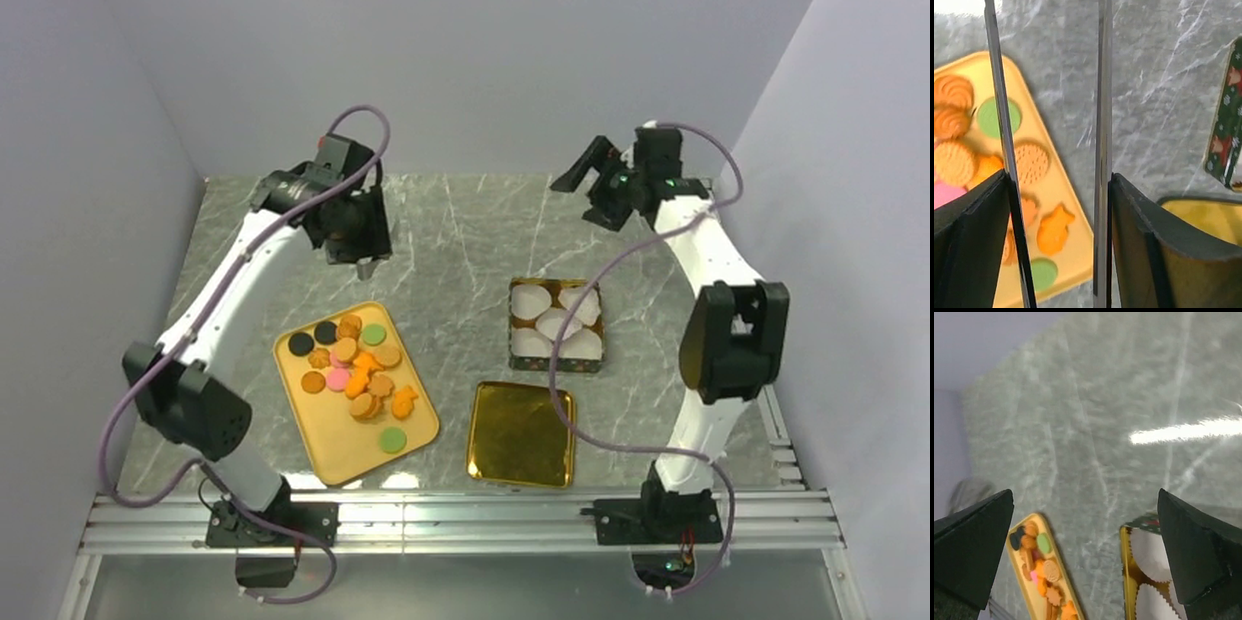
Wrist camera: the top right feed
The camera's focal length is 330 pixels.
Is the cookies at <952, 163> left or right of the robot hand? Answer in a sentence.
Relative to the end effector, the cookies at <952, 163> falls on the left.

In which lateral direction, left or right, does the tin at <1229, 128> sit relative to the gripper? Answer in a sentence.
With the gripper as reference, the tin at <1229, 128> sits to the right.

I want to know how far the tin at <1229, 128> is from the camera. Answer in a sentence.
The distance between the camera and the tin at <1229, 128> comes out to 36.7 centimeters.

